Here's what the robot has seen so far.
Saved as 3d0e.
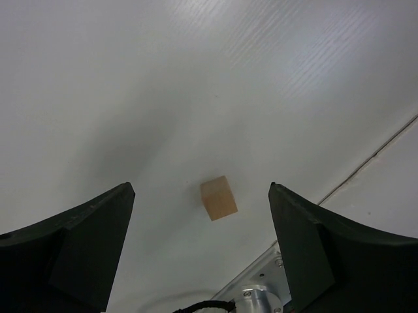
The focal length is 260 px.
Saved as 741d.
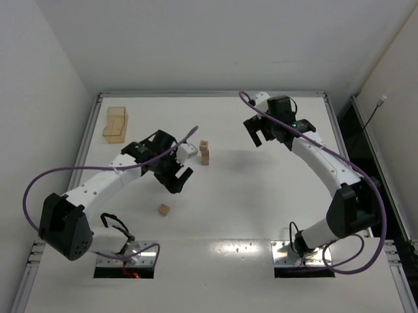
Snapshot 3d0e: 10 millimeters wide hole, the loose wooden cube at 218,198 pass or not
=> no
